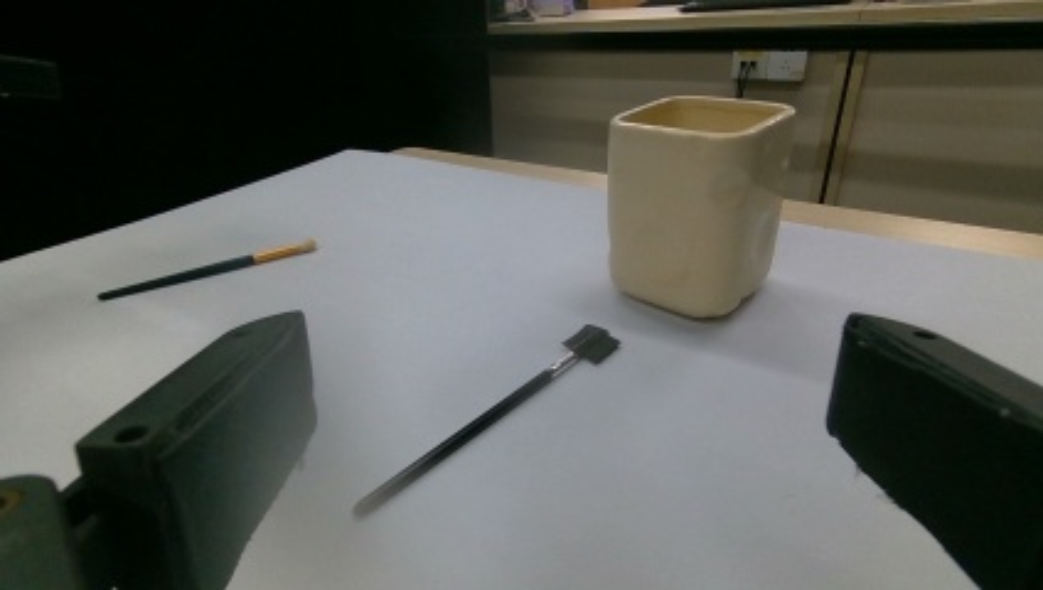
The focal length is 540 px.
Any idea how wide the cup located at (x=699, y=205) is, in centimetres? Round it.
10 centimetres
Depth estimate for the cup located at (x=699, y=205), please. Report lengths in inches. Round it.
11 inches
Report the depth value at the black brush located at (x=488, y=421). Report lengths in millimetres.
254 millimetres
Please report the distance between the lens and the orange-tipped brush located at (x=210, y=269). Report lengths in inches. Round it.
17 inches
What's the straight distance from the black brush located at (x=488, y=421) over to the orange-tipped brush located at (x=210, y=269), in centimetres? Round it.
30 centimetres
